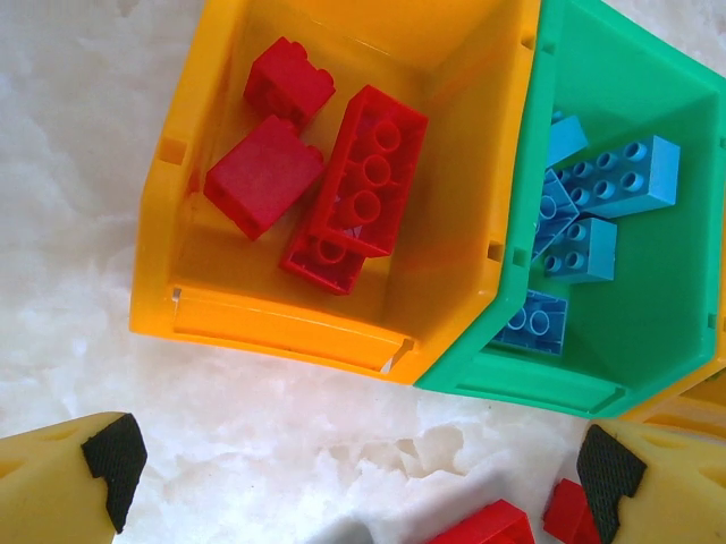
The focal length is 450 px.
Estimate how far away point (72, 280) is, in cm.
18.3
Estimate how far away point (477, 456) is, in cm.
24.6
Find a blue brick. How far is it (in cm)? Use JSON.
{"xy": [633, 178], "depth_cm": 22.2}
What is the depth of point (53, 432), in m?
0.081
